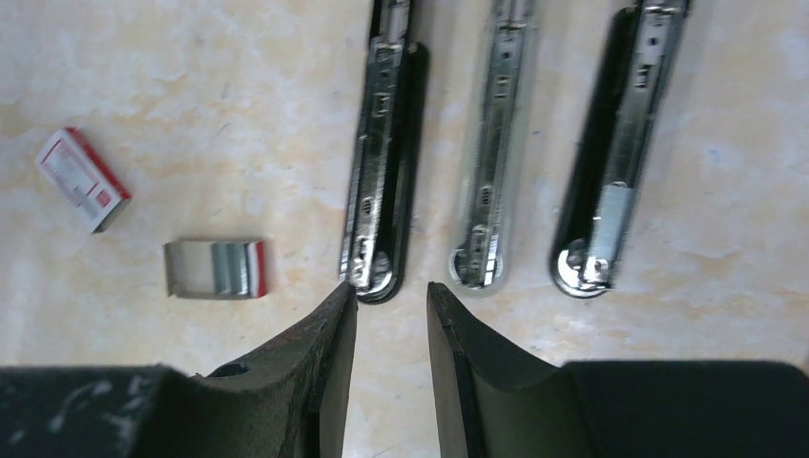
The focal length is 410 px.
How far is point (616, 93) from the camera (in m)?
0.200
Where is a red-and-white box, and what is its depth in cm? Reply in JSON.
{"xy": [74, 169], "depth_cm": 29.3}
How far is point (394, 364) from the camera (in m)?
0.268
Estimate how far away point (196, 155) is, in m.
0.283
